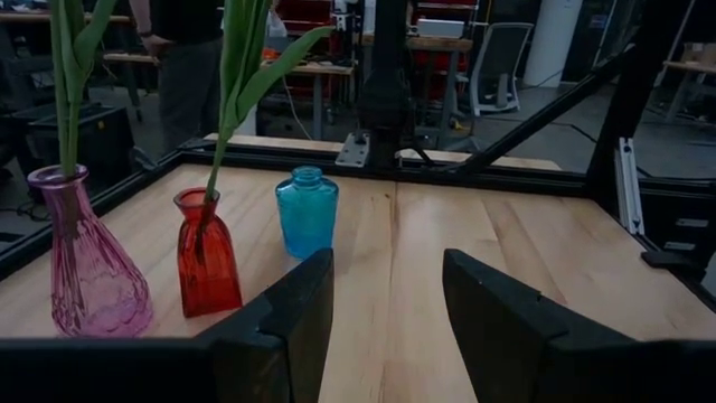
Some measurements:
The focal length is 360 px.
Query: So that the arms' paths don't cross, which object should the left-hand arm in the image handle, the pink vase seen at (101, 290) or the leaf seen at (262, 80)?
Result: The pink vase.
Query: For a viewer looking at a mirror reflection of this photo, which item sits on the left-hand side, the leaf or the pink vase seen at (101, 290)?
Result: The leaf.
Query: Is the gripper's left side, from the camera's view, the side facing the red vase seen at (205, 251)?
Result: Yes.
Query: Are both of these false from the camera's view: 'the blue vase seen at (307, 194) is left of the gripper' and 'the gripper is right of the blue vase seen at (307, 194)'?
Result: No.
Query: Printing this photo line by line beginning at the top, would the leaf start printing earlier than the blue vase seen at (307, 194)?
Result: Yes.
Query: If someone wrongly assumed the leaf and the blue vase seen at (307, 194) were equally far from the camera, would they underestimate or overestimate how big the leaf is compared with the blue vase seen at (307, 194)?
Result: Overestimate.
